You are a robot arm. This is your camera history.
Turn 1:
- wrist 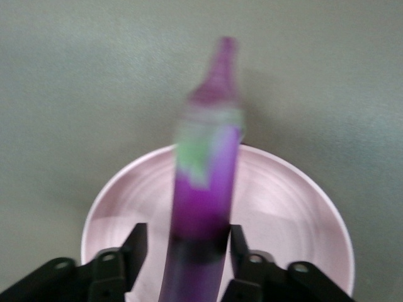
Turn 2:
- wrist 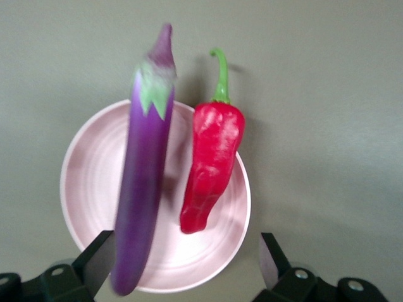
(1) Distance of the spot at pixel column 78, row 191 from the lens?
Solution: 10.6 inches.
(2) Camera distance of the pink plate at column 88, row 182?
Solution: 10.7 inches.
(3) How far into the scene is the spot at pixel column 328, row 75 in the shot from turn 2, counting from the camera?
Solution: 9.1 inches.
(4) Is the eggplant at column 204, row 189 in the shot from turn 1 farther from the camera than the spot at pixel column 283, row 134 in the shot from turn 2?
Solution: No.
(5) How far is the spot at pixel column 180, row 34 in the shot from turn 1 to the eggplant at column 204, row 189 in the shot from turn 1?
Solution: 4.4 inches.
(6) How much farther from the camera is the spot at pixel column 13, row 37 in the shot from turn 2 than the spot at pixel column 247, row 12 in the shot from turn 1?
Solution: 5.1 inches.
